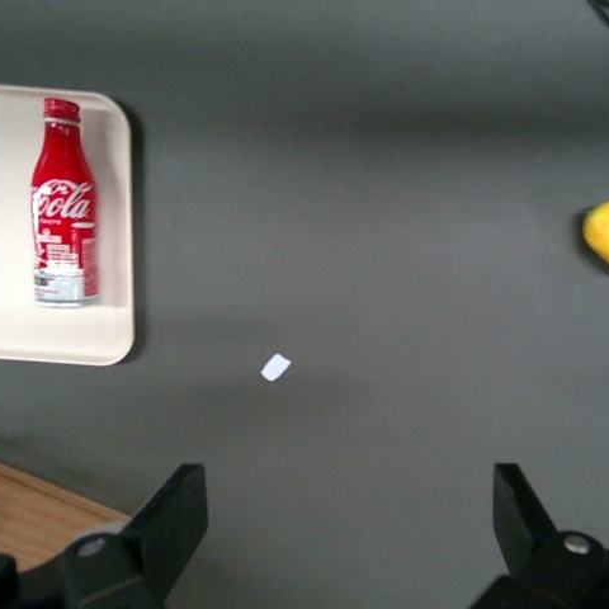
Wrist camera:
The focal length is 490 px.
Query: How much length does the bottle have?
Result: 0.192 m
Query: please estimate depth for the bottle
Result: 0.449 m
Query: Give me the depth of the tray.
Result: 0.505 m
